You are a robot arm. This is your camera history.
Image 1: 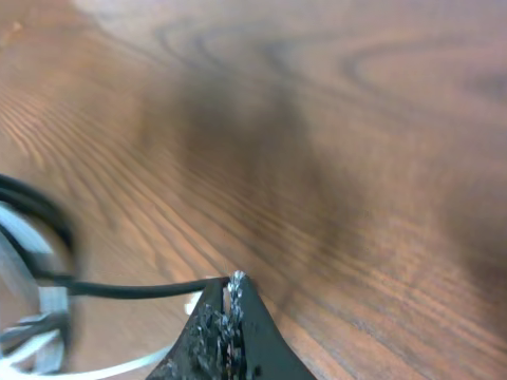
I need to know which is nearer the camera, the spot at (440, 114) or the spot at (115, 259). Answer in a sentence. The spot at (440, 114) is closer to the camera.
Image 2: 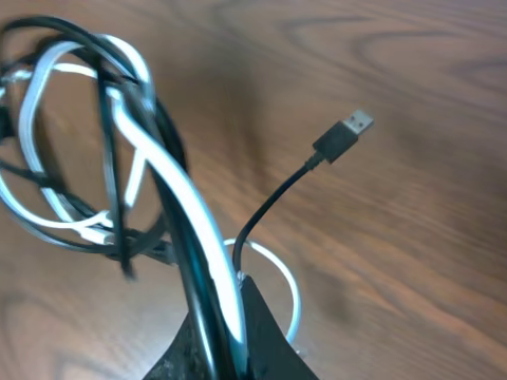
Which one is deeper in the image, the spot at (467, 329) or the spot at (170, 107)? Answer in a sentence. The spot at (170, 107) sits farther back.
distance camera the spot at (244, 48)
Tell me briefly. Looks like 432 millimeters.
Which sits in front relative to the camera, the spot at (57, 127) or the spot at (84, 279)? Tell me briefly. Should be the spot at (84, 279).
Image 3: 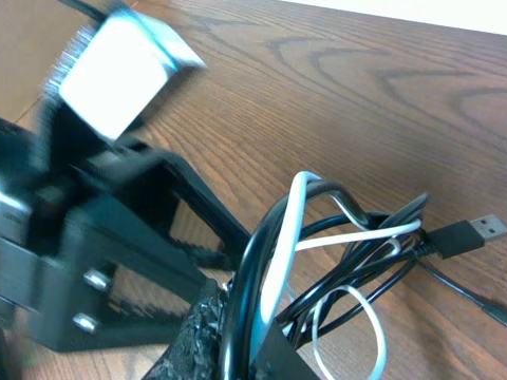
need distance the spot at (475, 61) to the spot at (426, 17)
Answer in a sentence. I get 98 millimeters.
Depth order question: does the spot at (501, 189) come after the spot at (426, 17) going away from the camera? No.
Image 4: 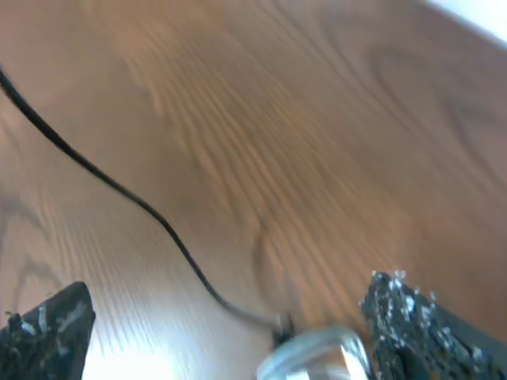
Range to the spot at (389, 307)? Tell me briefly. 83 millimeters, roughly.
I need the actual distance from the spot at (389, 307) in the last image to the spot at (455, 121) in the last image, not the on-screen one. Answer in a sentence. It comes to 341 millimeters.
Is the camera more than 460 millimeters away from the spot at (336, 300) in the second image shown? No.
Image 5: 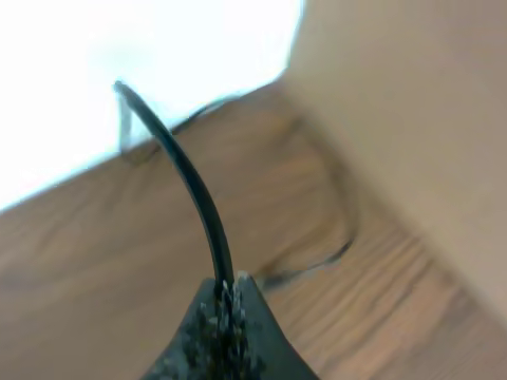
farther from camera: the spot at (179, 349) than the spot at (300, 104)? No.
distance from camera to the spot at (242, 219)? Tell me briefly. Roughly 375 millimeters from the viewpoint.
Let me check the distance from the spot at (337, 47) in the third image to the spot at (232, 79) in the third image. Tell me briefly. Approximately 168 millimeters.
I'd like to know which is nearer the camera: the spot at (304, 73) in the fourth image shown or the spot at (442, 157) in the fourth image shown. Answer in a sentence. The spot at (442, 157) in the fourth image shown is closer.
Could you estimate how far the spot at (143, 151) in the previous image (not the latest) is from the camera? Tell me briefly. 398 millimeters or so.
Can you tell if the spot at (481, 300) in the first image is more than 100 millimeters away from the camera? Yes.
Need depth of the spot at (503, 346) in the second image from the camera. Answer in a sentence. I'd estimate 275 millimeters.
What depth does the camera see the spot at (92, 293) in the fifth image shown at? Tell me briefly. Around 313 millimeters.
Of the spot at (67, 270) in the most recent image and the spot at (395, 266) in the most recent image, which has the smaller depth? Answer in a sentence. It's the spot at (67, 270) in the most recent image.
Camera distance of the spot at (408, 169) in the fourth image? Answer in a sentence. It's about 346 millimeters away.
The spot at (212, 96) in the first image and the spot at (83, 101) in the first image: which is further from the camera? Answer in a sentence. That would be the spot at (83, 101) in the first image.
